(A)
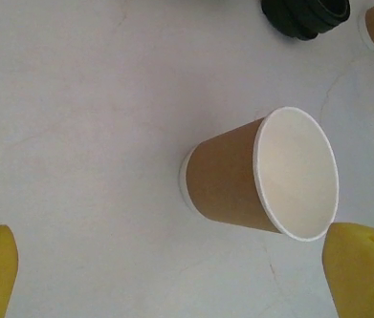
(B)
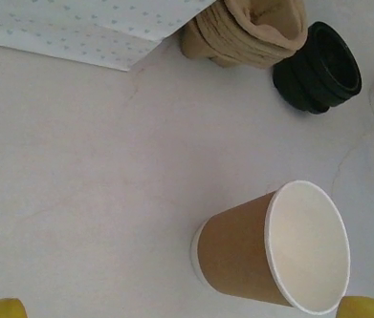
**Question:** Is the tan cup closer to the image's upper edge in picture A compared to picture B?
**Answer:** Yes

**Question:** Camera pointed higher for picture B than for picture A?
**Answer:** Yes

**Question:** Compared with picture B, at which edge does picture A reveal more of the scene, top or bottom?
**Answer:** Bottom

